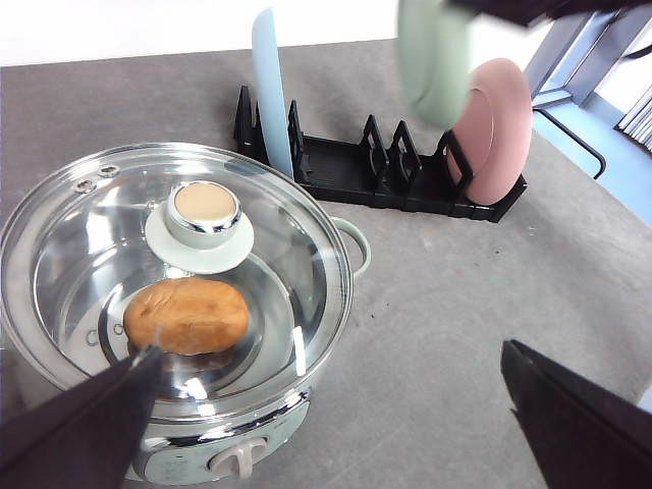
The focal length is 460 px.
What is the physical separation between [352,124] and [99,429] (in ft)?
2.406

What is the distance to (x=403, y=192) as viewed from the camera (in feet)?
2.172

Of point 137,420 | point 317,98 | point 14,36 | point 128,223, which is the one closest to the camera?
point 137,420

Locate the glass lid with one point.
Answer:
(174, 275)

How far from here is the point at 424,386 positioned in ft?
1.600

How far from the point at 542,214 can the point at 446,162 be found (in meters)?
0.200

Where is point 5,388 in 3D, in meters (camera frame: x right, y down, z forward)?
(-0.268, 0.116, 0.371)

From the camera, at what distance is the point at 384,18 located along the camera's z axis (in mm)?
1017

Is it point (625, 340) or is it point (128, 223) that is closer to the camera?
point (128, 223)

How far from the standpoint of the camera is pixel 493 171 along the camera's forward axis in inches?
23.96

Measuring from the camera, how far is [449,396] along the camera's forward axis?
1.605 feet

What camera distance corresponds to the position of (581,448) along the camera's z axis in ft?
0.290

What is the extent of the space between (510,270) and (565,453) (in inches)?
23.47

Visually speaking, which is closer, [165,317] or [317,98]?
[165,317]

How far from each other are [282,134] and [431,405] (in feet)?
1.079

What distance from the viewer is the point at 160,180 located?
39.2cm

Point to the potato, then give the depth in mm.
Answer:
(186, 316), 355 mm

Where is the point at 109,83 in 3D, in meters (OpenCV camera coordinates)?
(-0.324, -0.227, 0.656)

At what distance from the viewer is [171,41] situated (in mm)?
742
